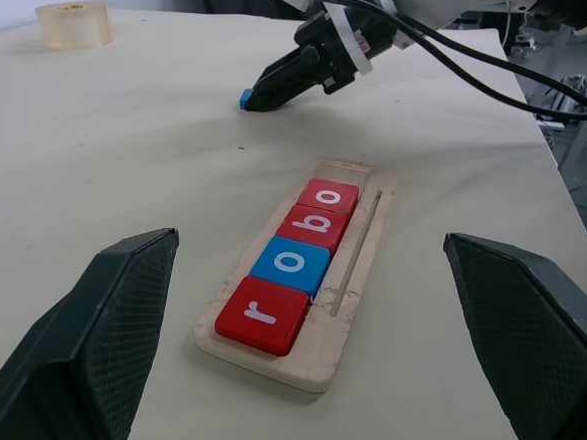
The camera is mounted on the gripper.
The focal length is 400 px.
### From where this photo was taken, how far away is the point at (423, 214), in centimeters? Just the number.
22.9

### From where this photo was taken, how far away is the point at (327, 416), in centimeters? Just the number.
13.3

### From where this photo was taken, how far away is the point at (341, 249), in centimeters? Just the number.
19.1

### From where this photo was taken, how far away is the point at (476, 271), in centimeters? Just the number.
8.8

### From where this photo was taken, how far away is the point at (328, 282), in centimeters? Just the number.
17.1

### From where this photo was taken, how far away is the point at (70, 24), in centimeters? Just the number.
48.9

